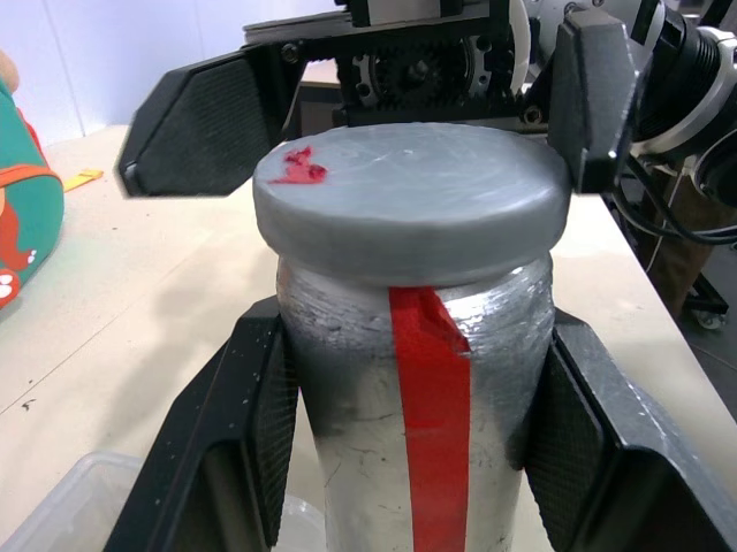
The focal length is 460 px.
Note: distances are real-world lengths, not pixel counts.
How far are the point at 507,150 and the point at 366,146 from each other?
24mm

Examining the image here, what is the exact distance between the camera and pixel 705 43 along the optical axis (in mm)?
222

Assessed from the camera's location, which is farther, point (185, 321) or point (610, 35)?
point (185, 321)

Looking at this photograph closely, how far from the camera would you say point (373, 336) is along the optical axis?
64mm

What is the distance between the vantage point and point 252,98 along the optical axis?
10.8 centimetres

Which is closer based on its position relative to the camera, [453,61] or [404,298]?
[404,298]

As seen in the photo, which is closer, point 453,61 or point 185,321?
point 453,61

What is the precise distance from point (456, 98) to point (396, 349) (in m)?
0.098

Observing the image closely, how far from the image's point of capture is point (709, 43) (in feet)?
0.733

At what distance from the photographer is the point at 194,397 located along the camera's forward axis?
0.216 ft

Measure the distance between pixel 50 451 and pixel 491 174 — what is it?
275 millimetres

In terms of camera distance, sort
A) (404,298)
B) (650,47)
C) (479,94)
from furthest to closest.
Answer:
(650,47)
(479,94)
(404,298)

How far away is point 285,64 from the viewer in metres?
0.122

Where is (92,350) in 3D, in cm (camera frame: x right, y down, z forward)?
(-18.8, 5.0, 30.7)

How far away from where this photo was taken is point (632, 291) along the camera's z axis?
389 mm

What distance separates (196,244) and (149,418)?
0.212m

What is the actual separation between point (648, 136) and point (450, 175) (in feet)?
0.780

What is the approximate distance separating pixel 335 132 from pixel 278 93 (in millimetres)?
49

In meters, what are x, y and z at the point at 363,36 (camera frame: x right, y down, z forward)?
(-0.001, -0.066, 0.124)

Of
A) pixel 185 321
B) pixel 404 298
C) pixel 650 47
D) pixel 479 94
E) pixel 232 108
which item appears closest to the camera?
pixel 404 298

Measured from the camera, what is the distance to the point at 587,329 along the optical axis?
75 millimetres

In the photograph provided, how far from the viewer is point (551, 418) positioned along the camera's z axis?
7.2 centimetres

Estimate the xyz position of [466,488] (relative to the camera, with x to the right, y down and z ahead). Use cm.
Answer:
(1.6, 3.5, 7.5)
